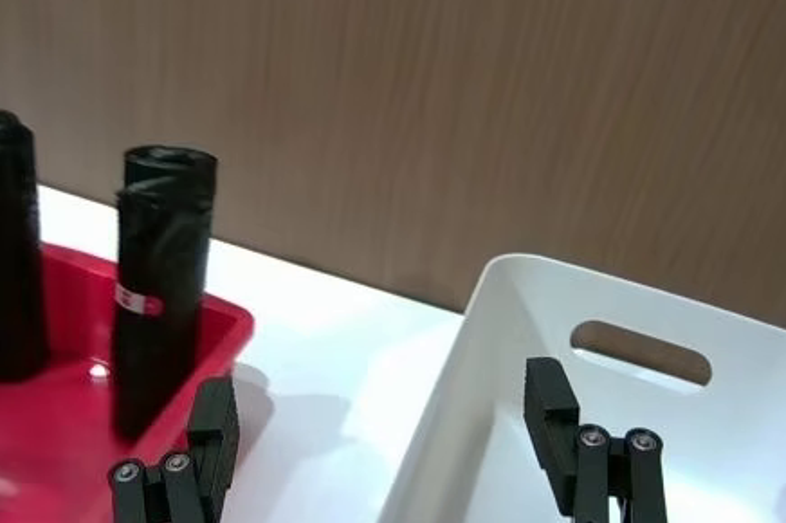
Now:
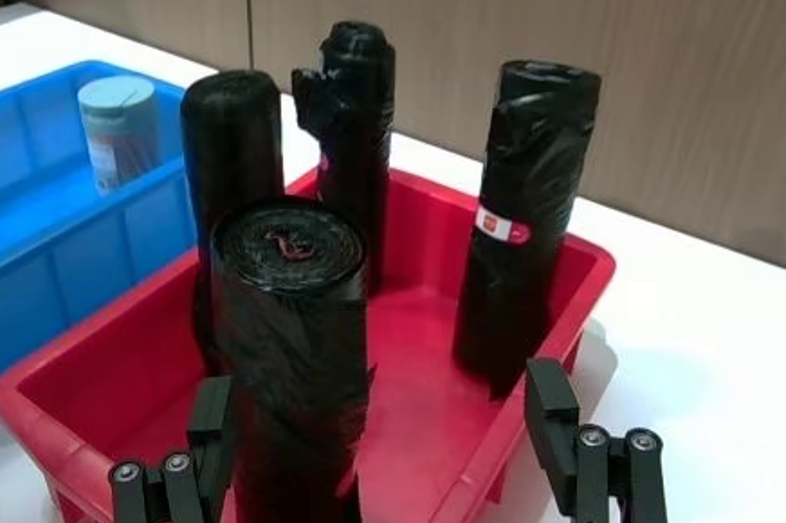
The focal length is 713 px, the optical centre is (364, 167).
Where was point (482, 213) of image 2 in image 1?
[119, 289]
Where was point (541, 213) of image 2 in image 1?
[171, 286]
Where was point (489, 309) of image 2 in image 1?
[134, 378]
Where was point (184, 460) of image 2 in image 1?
on the gripper
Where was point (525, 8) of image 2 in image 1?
[199, 82]
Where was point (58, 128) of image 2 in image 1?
out of view
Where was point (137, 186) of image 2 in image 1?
out of view
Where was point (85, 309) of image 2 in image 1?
out of view
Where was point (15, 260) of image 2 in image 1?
out of view
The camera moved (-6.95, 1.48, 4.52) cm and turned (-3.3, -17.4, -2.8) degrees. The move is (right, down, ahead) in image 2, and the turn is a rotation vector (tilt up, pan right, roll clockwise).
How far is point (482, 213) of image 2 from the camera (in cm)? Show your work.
In image 1: (119, 289)
Lens distortion: small
Without the rotation = (119, 289) rotated by (3.3, 17.4, 2.8) degrees = (341, 235)
Shift in x = 341 - 482 = -141 px
Pixels from centre = 341 - 364 = -23 px
Depth = (focal length · move right - pixels from centre · move ahead) / shift = (713 · (-6.95) - (-23) · 4.52) / (-141) = (-4955.35 - (-103.96)) / (-141) = -4851.39 / (-141) = 34.4 cm
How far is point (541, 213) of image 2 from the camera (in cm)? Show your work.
In image 1: (171, 286)
Lens distortion: small
Without the rotation = (171, 286) rotated by (3.3, 17.4, 2.8) degrees = (388, 237)
Shift in x = 388 - 541 = -153 px
Pixels from centre = 388 - 364 = 24 px
Depth = (focal length · move right - pixels from centre · move ahead) / shift = (713 · (-6.95) - 24 · 4.52) / (-153) = (-4955.35 - 108.48) / (-153) = -5063.83 / (-153) = 33.1 cm
